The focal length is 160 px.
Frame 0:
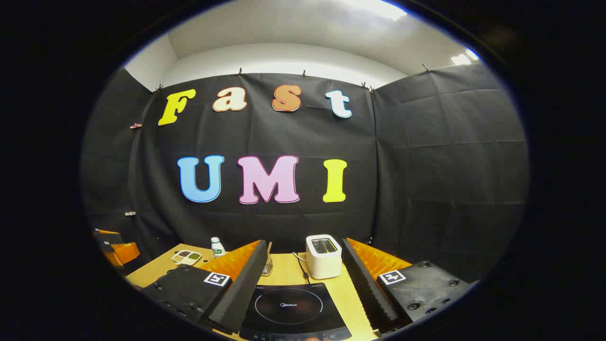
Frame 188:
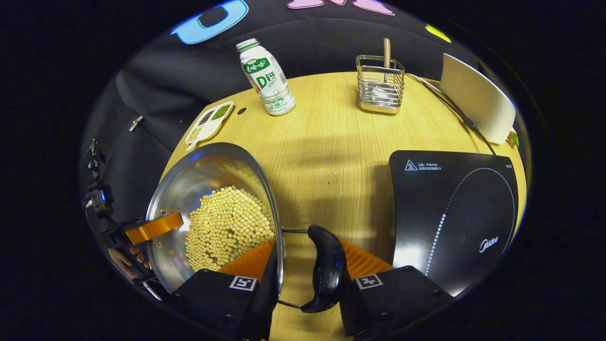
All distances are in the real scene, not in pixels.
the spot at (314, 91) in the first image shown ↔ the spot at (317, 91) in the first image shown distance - 2.7 cm
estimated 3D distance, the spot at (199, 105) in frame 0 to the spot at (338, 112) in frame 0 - 101.7 cm
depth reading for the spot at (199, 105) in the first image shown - 77.1 cm
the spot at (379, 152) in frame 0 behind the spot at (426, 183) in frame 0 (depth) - 37.9 cm
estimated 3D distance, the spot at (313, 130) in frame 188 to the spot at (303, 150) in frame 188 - 4.6 cm
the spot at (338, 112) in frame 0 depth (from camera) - 101.7 cm
